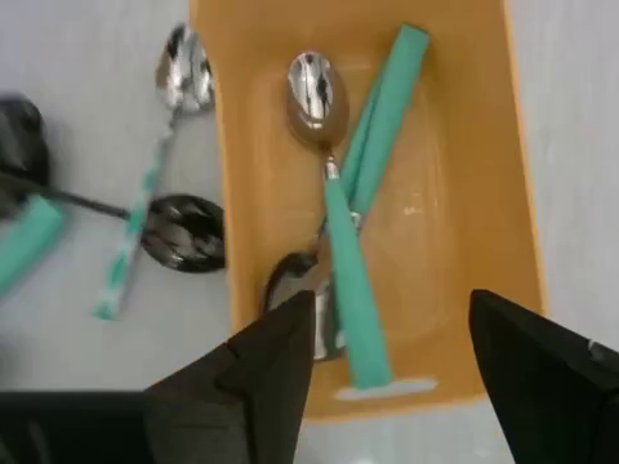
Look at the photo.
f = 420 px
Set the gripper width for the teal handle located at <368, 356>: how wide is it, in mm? 17
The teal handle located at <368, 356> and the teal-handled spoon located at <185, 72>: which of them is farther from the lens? teal-handled spoon
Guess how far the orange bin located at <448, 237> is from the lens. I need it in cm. 25.5
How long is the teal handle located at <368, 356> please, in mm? 110
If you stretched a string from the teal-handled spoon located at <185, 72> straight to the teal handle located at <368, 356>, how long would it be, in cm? 18.6
